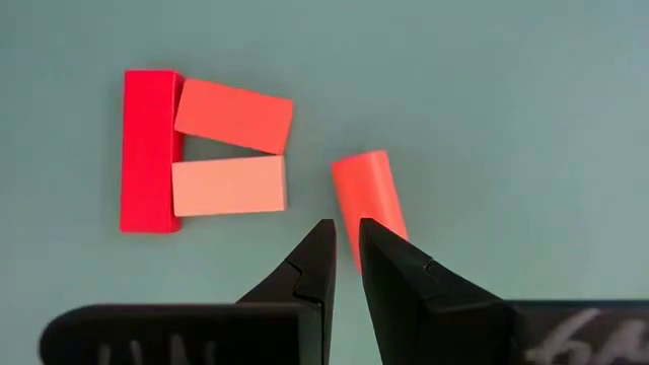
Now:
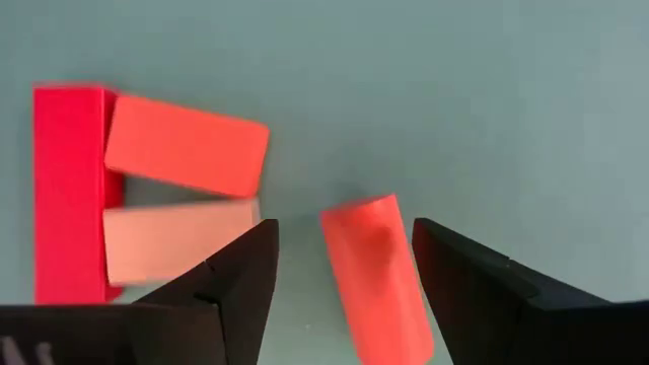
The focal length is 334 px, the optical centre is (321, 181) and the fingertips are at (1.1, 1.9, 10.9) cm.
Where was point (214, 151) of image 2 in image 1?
[255, 119]
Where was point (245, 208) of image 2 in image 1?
[277, 161]
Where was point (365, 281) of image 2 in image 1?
[361, 212]
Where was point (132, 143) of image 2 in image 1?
[195, 114]
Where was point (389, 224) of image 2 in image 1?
[380, 172]
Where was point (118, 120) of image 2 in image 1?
[185, 96]
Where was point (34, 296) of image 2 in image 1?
[120, 226]
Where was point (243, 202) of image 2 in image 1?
[275, 157]
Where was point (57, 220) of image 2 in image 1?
[138, 169]
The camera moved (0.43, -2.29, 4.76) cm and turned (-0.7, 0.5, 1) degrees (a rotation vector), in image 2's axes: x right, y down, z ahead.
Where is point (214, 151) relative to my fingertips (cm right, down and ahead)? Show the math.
Same point in image 1: (255, 119)
Lens distortion: small
With the camera's turn undone = (255, 119) rotated by (0.7, -0.5, -1) degrees = (251, 116)
Parallax in x = 251 - 214 = 37 px
Pixels from centre = 251 - 321 = -70 px
Depth = (focal length * move right - pixels from centre * move ahead) / parallax = (334 * 0.43 - (-70) * 4.76) / 37 = (143.62 - (-333.2)) / 37 = 476.82 / 37 = 12.9 cm
Right of the camera = (x - centre x) * depth / focal length = (214 - 321) * 12.9 / 334 = -4.1 cm
Down from the camera = (y - centre y) * depth / focal length = (151 - 181) * 12.9 / 334 = -1.2 cm
Offset = (right, down, depth) - fingertips = (-4.1, -1.2, 12.9) - (1.1, 1.9, 10.9) = (-5.2, -3.1, 2.0) cm
Is that point where the fingertips would close? no
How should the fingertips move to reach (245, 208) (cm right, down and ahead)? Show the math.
Same point in image 1: (277, 161)
Lens distortion: small
With the camera's turn undone = (277, 161) rotated by (0.7, -0.5, -1) degrees = (274, 158)
Parallax in y = 158 - 208 = -50 px
Pixels from centre = 158 - 181 = -23 px
Depth = (focal length * move down - pixels from centre * move ahead) / parallax = (334 * (-2.29) - (-23) * 4.76) / (-50) = (-764.86 - (-109.48)) / (-50) = -655.38 / (-50) = 13.1 cm
Right of the camera = (x - centre x) * depth / focal length = (245 - 321) * 13.1 / 334 = -3.0 cm
Down from the camera = (y - centre y) * depth / focal length = (208 - 181) * 13.1 / 334 = 1.1 cm
Offset = (right, down, depth) - fingertips = (-3.0, 1.1, 13.1) - (1.1, 1.9, 10.9) = (-4.1, -0.8, 2.2) cm
Is that point where the fingertips would close? no
